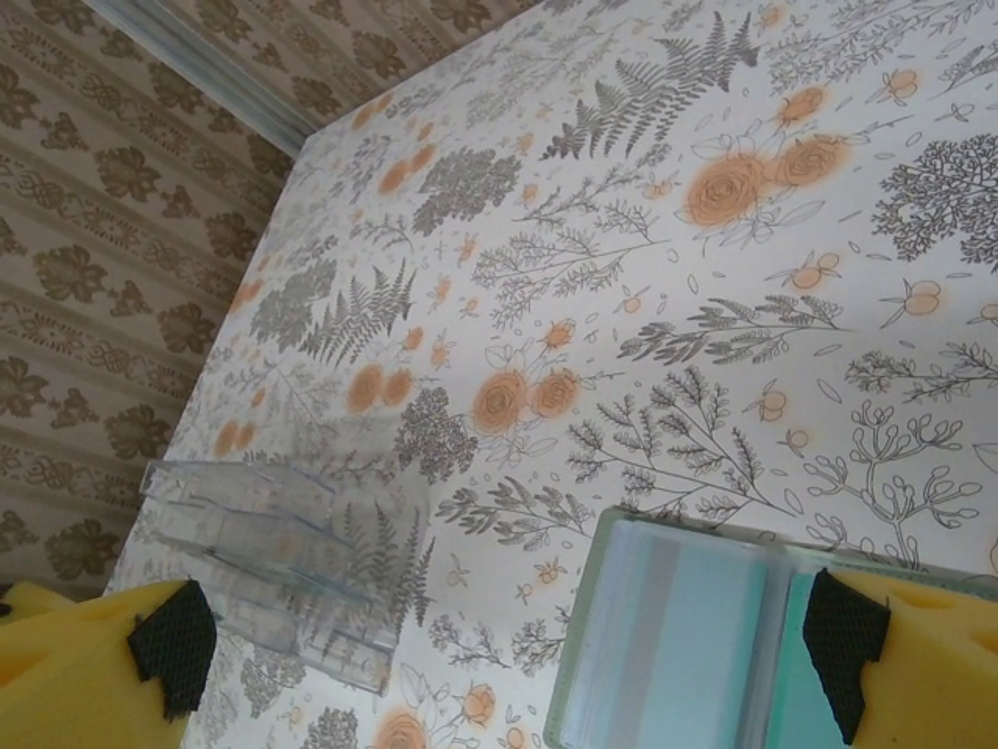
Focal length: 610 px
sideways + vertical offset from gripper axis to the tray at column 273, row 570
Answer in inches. Left 6.7 inches, down 9.8 inches.
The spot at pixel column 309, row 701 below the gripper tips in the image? Yes.
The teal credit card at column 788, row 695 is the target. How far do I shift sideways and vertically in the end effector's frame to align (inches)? Right 3.8 inches, down 4.5 inches.
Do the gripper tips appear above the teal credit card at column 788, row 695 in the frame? Yes.
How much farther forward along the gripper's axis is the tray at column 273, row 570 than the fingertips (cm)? 27.7 centimetres.
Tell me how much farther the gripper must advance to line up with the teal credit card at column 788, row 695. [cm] 6.9 centimetres.
